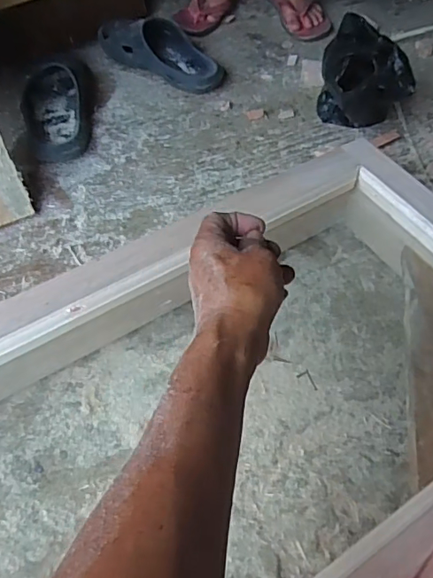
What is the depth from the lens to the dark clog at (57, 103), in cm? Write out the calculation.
Edges: (59, 57), (59, 162)
Actual size across the line of sight ~ 18.6 cm
Size in the image = 162 - 57 = 105 px
Focal length ~ 500 px
Depth = focal length * actual size / size in the image = 500 * 18.6 / 105 = 88.6 cm
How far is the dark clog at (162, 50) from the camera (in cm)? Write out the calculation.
Edges: (101, 26), (225, 78)
Actual size across the line of sight ~ 26.2 cm
Size in the image = sqrt((225 - 101)**2 + (78 - 26)**2) = 134 px
Depth = focal length * actual size / size in the image = 500 * 26.2 / 134 = 97.8 cm
